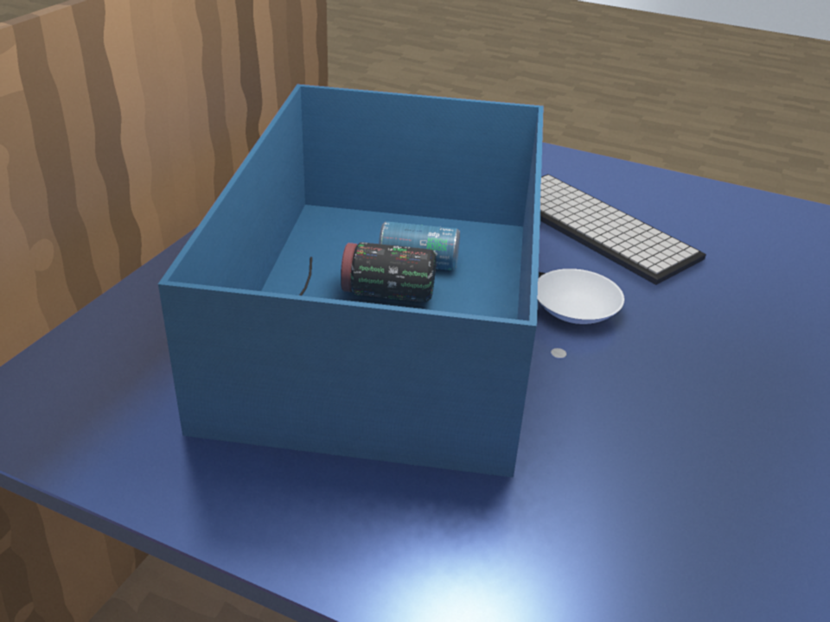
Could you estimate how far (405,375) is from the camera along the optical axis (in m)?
0.928

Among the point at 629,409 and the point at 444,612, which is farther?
the point at 629,409

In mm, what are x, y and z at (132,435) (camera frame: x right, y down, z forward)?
(-340, 150, 1026)

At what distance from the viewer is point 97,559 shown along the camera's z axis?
1630 mm

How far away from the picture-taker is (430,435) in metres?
0.975

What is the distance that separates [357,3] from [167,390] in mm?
4510

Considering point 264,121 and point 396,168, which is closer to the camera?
point 396,168

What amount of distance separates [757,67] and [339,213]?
374.3 cm

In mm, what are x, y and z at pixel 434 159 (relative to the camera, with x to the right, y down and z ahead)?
(33, -254, 1424)

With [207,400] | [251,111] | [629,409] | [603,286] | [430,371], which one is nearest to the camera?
[430,371]

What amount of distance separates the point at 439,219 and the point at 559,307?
31.0 cm

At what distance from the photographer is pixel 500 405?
93.5 centimetres

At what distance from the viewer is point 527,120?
1364mm

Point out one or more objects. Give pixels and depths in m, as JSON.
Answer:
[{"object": "bowl", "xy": [579, 295], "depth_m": 1.304}, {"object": "keyboard", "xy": [614, 232], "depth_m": 1.441}]

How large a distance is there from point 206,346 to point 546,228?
729 millimetres

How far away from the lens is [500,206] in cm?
145.8

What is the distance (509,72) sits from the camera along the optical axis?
14.023ft

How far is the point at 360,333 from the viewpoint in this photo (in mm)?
903
